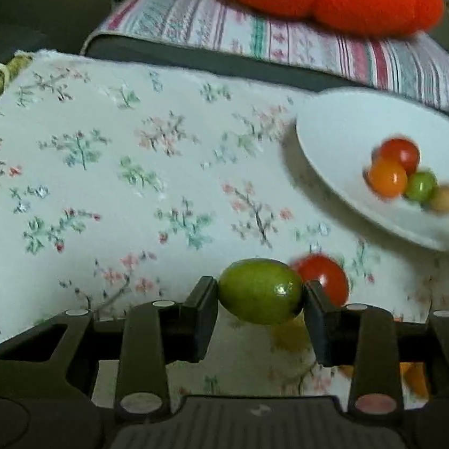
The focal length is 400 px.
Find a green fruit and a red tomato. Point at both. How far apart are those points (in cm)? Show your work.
Green fruit: pixel (260, 292), depth ≈ 13.5 cm
Red tomato: pixel (314, 268), depth ≈ 21.7 cm
Offset in the image plane ≈ 3.0 cm
Depth offset = 21.7 − 13.5 = 8.2 cm
Total distance = √(offset in the image plane² + depth offset²) = √(3.0² + 8.2²) = 8.7 cm
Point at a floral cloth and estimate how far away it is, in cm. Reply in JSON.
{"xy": [103, 186], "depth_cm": 26.4}
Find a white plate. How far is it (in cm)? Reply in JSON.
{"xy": [340, 125], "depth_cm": 34.9}
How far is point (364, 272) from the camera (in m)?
0.26
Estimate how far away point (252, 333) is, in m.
0.21
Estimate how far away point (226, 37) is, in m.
0.41
